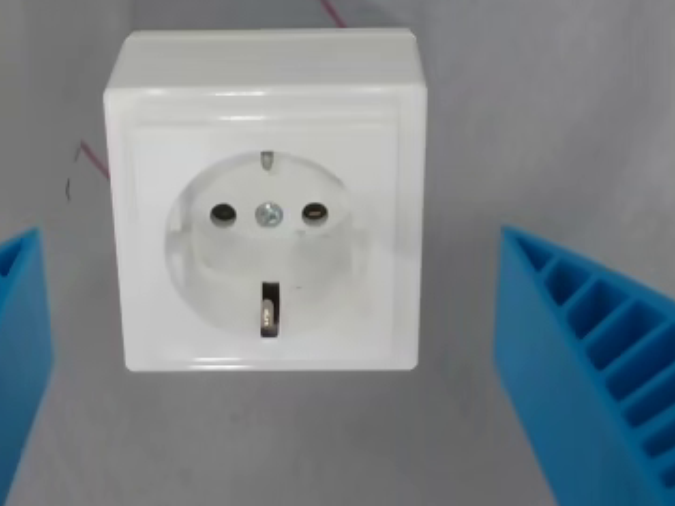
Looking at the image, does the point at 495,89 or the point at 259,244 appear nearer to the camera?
the point at 259,244

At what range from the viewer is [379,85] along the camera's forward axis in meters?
0.213

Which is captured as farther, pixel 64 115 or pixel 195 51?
pixel 64 115

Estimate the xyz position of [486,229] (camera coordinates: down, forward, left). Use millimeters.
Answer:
(-6, 275, -35)

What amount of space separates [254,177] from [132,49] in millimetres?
38

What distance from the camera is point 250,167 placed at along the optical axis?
0.229 metres

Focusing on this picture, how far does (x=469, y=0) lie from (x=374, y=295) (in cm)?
7.2

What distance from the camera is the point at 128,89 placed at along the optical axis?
211 millimetres

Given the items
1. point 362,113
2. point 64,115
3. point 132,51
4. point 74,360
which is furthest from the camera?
point 74,360

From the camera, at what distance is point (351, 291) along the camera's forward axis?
0.744 feet

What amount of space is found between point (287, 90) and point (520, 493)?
0.144 metres

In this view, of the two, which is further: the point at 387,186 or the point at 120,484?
the point at 120,484

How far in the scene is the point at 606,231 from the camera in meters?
0.276

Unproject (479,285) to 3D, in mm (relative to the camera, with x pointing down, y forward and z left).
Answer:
(8, 280, -34)

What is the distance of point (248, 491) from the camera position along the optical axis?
0.992ft

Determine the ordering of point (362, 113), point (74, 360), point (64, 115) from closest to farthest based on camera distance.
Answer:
point (362, 113), point (64, 115), point (74, 360)

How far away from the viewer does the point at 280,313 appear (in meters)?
0.234

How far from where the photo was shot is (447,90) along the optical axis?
26.1cm

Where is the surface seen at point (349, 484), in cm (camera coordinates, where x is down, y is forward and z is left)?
(6.1, 30.2, -0.3)

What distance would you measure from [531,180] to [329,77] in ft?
0.236

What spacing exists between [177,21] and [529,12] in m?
0.078

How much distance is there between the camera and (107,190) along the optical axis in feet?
0.878

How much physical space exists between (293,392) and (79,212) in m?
0.071
